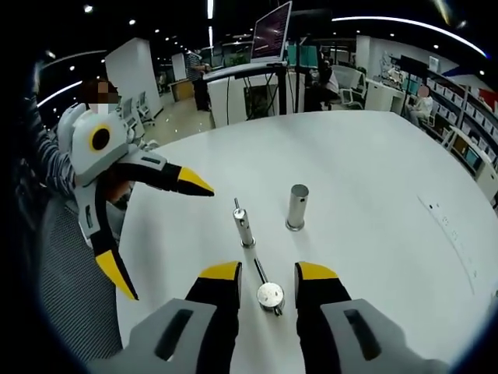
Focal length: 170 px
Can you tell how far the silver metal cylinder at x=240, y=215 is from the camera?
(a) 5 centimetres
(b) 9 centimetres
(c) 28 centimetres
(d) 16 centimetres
(d) 16 centimetres
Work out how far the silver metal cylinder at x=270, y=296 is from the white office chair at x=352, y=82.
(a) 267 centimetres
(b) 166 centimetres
(a) 267 centimetres
